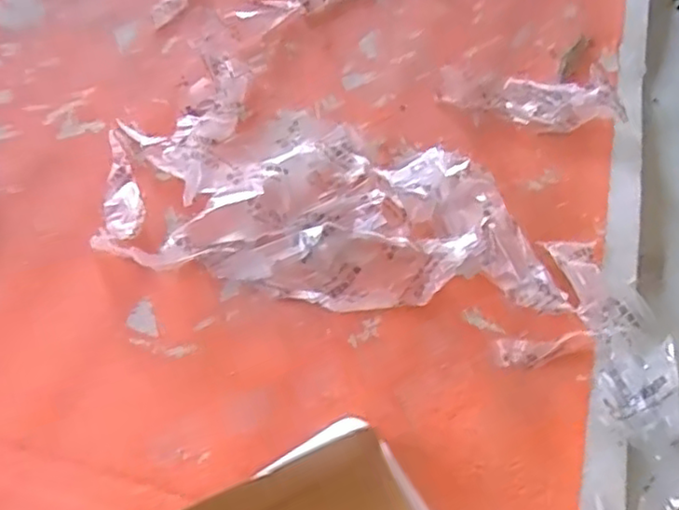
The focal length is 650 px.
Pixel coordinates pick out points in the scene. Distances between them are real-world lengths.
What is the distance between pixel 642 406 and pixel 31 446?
1.642 ft

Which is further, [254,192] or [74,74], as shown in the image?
[74,74]

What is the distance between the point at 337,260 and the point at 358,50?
38.4 centimetres

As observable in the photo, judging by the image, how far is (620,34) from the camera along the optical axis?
915 millimetres

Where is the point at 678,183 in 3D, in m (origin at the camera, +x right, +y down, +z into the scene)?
(0.393, -0.083, 0.753)

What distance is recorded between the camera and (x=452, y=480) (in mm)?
523

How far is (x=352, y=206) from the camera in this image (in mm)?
675

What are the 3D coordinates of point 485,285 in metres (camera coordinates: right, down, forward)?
(0.147, 0.031, 0.655)

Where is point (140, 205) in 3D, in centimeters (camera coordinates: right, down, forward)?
(-20.9, -5.2, 67.9)

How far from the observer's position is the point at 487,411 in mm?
557

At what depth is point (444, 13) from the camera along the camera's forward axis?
952 mm

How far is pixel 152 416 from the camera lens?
1.765 ft

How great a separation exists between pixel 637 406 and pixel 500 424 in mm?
116

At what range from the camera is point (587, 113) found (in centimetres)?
78.3

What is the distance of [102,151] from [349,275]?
335 mm

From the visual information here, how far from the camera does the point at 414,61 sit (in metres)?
0.881

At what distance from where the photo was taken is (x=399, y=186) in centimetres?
63.4

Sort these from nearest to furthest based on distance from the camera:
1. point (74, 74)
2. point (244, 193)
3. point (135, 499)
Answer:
point (135, 499) < point (244, 193) < point (74, 74)

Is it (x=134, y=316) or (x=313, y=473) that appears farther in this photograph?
(x=134, y=316)

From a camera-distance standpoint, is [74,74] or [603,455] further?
[74,74]

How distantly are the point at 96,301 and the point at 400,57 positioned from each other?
1.702 ft

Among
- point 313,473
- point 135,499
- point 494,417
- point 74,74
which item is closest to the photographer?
point 313,473

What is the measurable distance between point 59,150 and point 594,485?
0.653 metres
